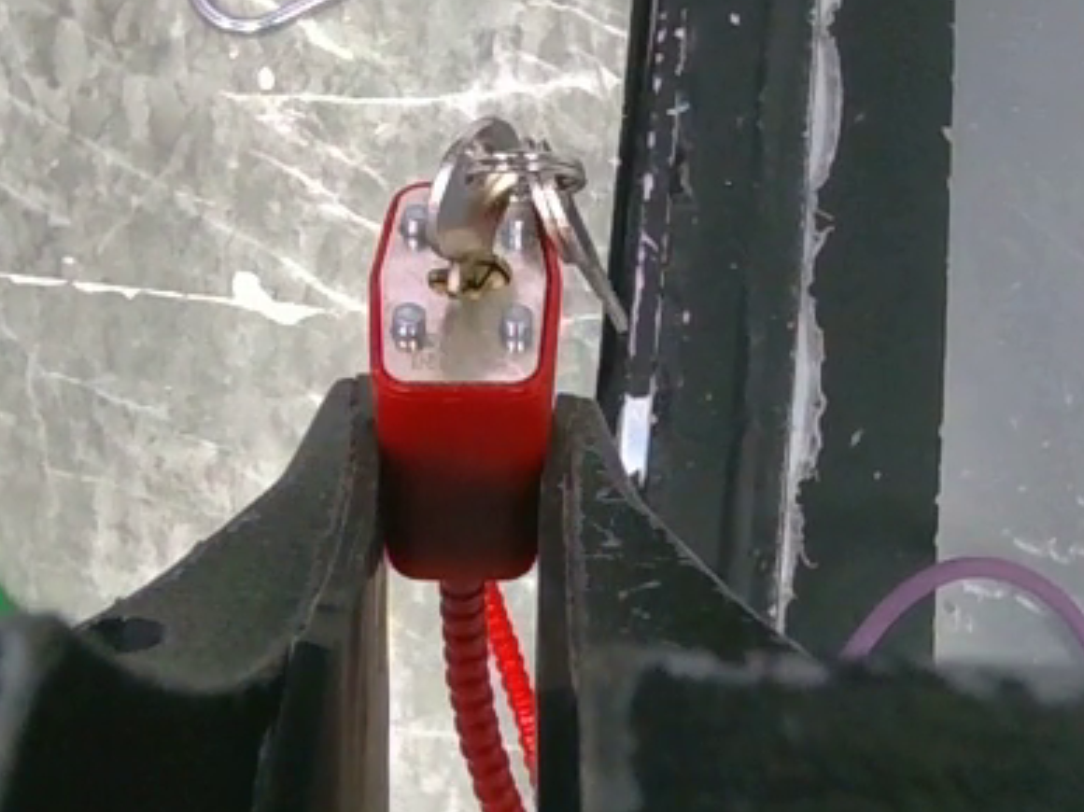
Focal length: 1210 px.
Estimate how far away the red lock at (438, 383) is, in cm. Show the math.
Physical size: about 1.7 cm
Opposite edges: (373, 383), (553, 383)
Apparent size = 553 - 373 = 180 px
Depth = focal length * physical size / apparent size = 1210 * 1.7 / 180 = 11.4 cm
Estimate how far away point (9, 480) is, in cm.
41.8
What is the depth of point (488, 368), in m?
0.115
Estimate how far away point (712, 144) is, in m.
0.458
